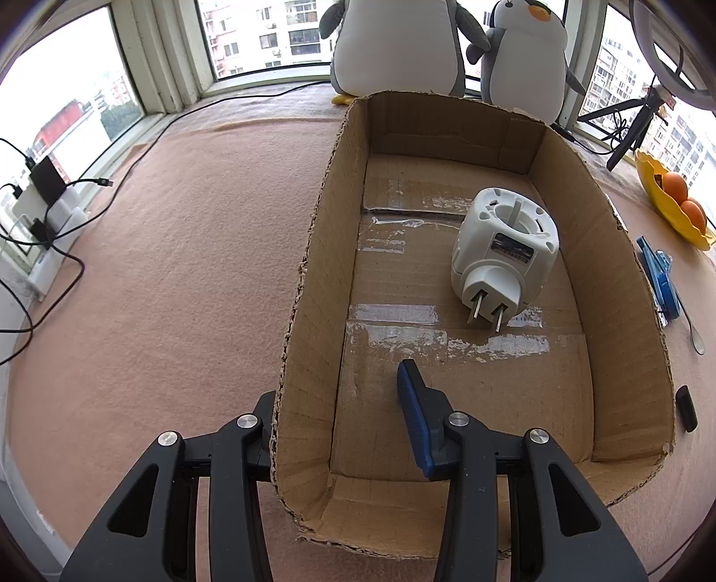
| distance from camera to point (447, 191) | 19.1 cm |
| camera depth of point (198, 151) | 26.3 cm |
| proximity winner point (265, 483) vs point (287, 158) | Point (265, 483) |
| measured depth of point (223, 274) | 16.9 cm |
